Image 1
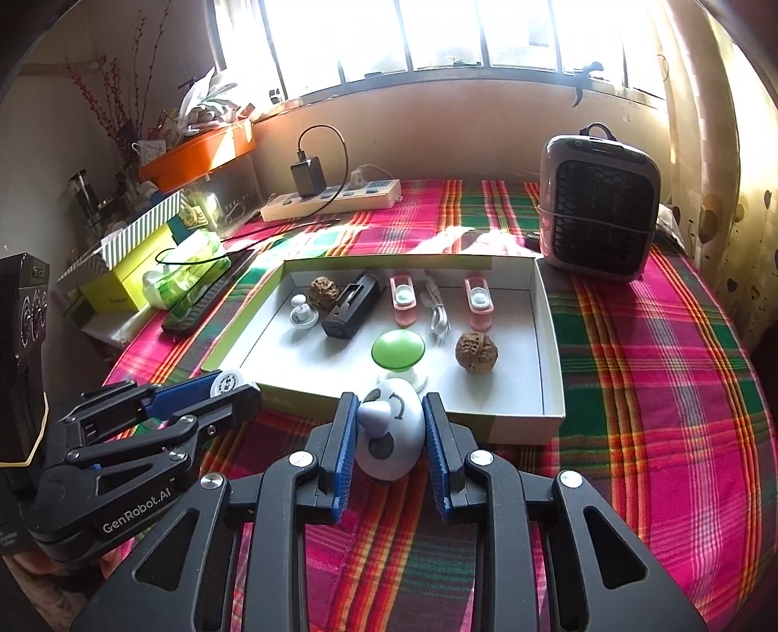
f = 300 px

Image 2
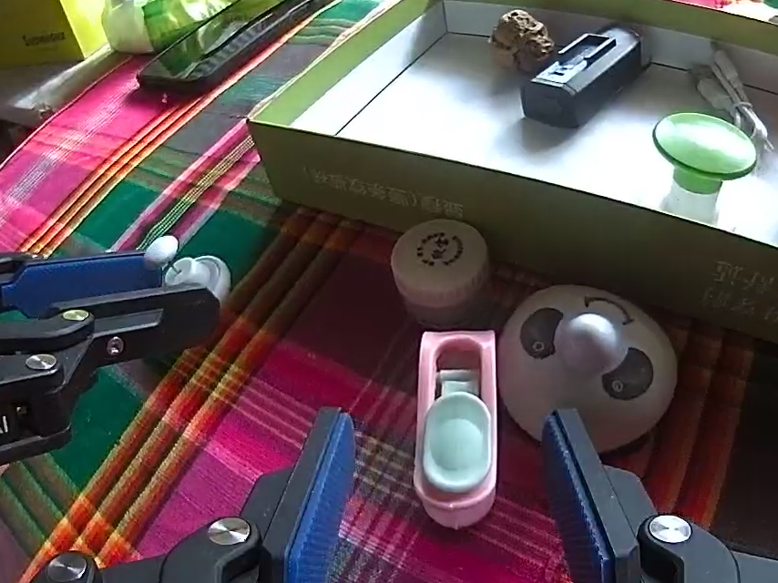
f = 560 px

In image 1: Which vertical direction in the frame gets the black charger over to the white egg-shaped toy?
down
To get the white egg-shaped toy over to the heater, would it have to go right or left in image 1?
right
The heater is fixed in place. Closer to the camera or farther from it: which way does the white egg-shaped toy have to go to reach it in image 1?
farther
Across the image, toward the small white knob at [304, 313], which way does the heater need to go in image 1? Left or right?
left
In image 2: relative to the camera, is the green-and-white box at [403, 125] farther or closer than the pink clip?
farther
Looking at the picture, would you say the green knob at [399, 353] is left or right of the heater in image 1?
left
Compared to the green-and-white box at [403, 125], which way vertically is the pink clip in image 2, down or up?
down
